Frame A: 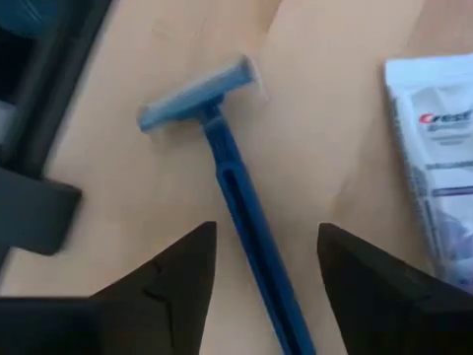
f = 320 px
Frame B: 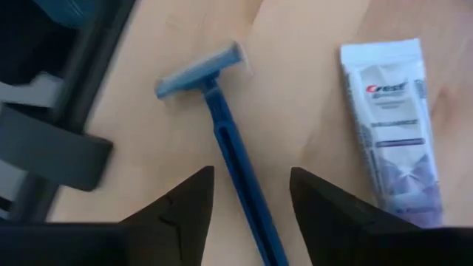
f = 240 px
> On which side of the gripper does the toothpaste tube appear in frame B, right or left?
right
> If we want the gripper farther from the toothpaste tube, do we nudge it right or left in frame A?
left
